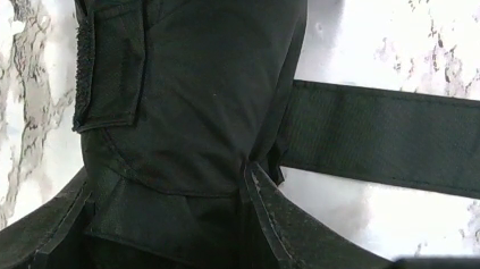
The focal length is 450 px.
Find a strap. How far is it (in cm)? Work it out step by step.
Location: (407, 139)
Edges: (414, 187), (426, 96)
Size in the image = sqrt((426 - 414)**2 + (187 - 96)**2) = 92 px
True size ~ 2.9 cm
Depth = focal length * true size / size in the image = 450 * 2.9 / 92 = 14.2 cm
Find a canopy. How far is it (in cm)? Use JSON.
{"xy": [180, 45], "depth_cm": 10.7}
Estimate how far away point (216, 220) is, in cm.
10.9
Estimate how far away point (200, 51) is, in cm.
10.7
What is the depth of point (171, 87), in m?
0.107
